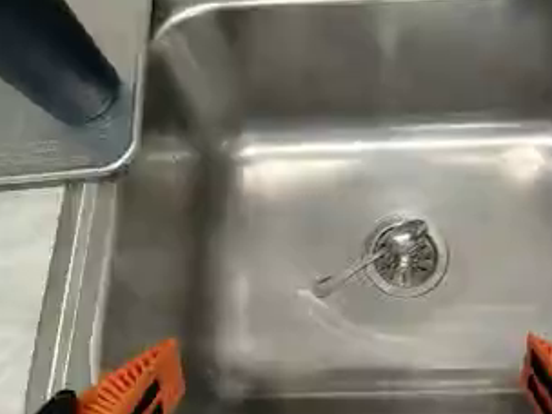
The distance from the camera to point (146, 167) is 0.44 m.
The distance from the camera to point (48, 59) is 0.36 m.
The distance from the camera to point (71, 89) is 0.39 m.
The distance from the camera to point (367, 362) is 0.50 m.
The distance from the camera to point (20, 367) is 0.36 m.
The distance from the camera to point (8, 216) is 0.41 m.
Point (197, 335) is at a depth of 0.50 m.
